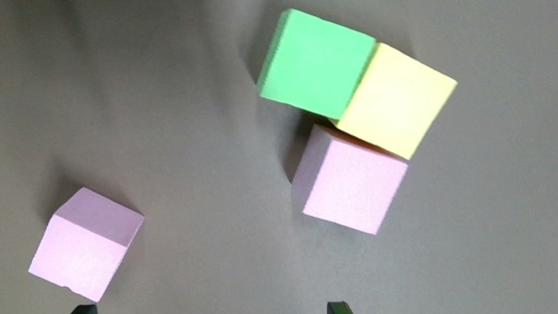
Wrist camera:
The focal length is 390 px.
Suppose the green block at <318, 58> and the pink block at <90, 232> swapped spots. In the image, which side of the pink block at <90, 232> would the green block at <318, 58> then be on: right or left?
A: right
B: left
Answer: B
Which half of the photo could be discarded by mistake without losing the pink block at <90, 232>, right or left?
A: left
B: right
Answer: B
